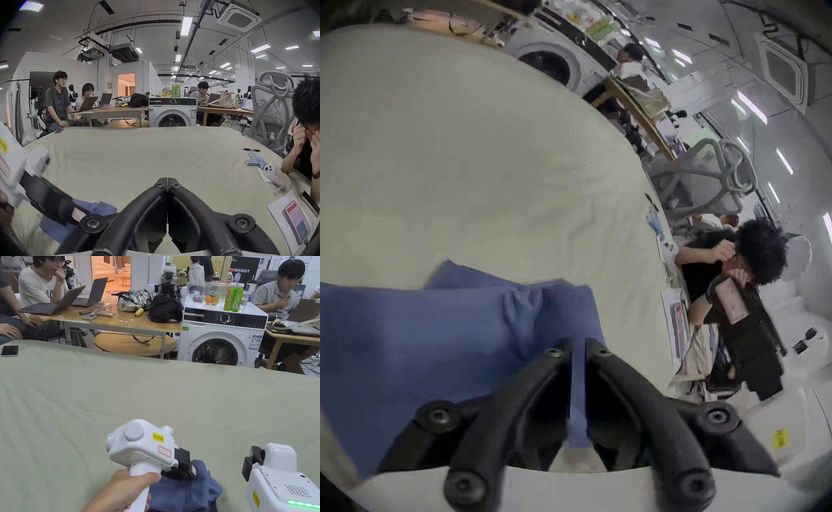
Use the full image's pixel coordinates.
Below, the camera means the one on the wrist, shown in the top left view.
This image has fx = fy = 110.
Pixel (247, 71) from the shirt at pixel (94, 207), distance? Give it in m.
They're about 7.39 m apart.
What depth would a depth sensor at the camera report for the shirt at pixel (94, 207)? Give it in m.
That's 0.20 m.
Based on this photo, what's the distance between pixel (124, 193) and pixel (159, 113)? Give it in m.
Estimated: 1.09 m.
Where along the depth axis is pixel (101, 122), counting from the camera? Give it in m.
Maybe 1.68 m.
